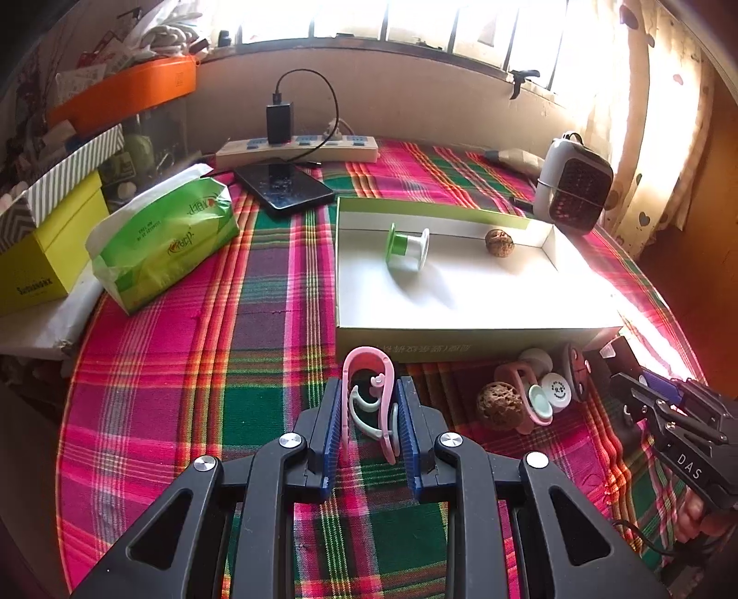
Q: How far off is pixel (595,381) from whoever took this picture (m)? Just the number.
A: 0.178
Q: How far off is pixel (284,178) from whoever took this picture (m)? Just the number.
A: 0.314
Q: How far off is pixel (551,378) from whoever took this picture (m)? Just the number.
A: 0.158
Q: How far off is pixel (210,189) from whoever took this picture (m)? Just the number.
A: 0.216
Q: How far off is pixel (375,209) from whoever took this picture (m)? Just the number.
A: 0.247
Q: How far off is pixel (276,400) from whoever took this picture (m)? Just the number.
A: 0.153
